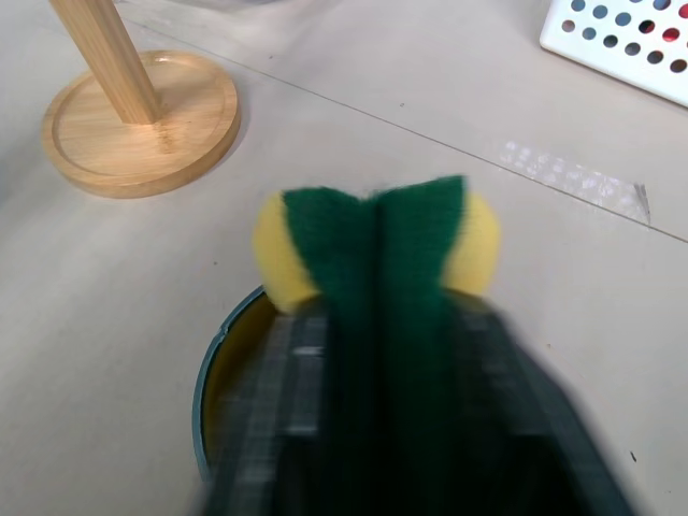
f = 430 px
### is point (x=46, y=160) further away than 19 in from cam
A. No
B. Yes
A. No

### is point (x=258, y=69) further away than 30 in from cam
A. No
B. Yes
A. No

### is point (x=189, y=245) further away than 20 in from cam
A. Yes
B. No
B. No

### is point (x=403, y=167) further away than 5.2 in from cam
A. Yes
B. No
A. Yes

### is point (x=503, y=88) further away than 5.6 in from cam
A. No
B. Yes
B. Yes

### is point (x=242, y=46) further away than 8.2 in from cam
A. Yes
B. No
A. Yes

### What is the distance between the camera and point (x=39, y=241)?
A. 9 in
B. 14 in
A. 9 in

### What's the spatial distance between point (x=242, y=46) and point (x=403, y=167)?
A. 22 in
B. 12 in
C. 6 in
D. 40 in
C. 6 in

